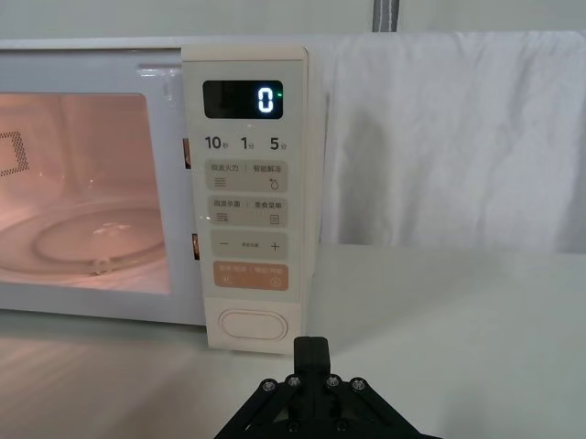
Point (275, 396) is 5 inches above the work surface.
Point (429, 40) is 11 inches above the work surface.
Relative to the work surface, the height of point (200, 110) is 8 inches.
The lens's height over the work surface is 9 inches.
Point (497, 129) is 7 inches above the work surface.
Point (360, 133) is 6 inches above the work surface.
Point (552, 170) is 4 inches above the work surface.
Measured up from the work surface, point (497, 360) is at 0 inches.
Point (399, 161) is 4 inches above the work surface.
